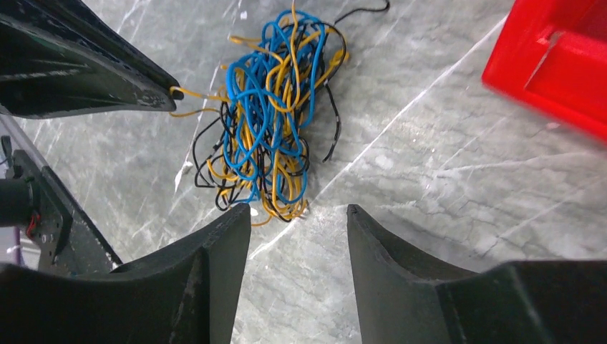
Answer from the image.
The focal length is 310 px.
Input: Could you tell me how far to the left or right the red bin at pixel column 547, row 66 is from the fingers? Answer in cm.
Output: right by 8.2cm
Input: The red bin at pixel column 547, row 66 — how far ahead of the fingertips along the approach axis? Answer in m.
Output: approx. 0.007m
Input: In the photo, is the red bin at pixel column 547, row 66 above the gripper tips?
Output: yes
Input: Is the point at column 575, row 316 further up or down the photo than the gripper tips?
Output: down
